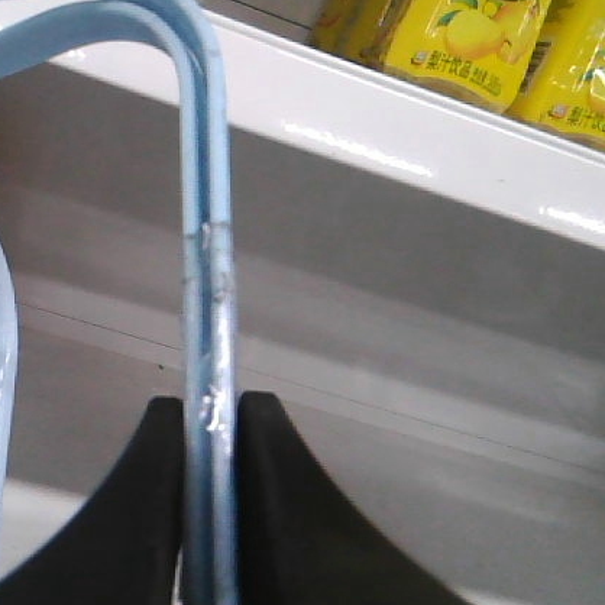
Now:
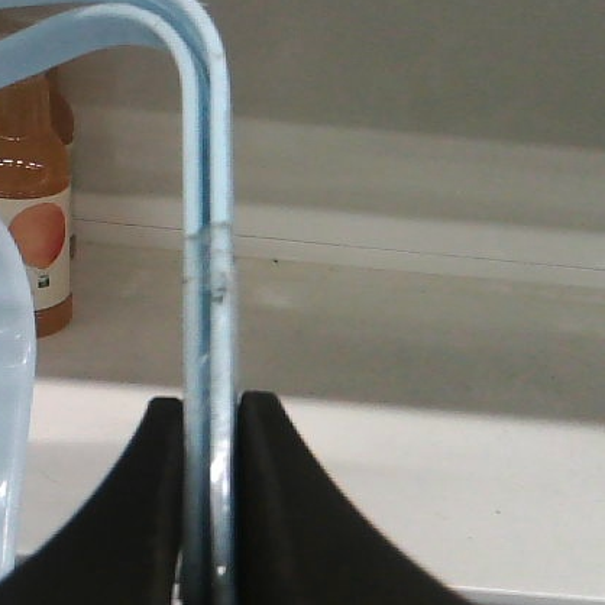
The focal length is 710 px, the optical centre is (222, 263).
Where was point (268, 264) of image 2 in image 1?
[149, 366]
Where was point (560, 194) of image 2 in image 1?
[423, 352]
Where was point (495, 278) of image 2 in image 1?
[356, 419]
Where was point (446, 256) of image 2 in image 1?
[315, 390]
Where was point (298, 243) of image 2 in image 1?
[182, 351]
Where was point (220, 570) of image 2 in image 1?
moved
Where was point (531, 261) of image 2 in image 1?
[390, 408]
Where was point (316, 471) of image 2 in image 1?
on the gripper
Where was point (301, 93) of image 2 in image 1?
hidden
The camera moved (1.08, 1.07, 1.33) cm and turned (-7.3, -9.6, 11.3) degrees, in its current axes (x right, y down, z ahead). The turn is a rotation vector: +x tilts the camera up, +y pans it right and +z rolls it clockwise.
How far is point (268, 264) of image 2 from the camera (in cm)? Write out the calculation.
Match in image 1: (149, 366)
Lens distortion: small
Without the rotation = (149, 366) rotated by (7.3, 9.6, -11.3) degrees = (280, 276)
Shift in x = 280 − 268 = 12 px
Pixels from centre = 280 − 222 = 58 px
Depth = (focal length × move right − pixels from centre × move ahead) / shift = (710 × 1.08 − 58 × 1.33) / 12 = (766.8 − 77.14) / 12 = 689.66 / 12 = 57.5 cm
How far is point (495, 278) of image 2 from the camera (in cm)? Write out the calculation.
Match in image 1: (356, 419)
Lens distortion: small
Without the rotation = (356, 419) rotated by (7.3, 9.6, -11.3) degrees = (501, 290)
Shift in y = 290 − 278 = 12 px
Pixels from centre = 290 − 263 = 27 px
Depth = (focal length × move down − pixels from centre × move ahead) / shift = (710 × 1.07 − 27 × 1.33) / 12 = (759.7 − 35.91) / 12 = 723.79 / 12 = 60.3 cm
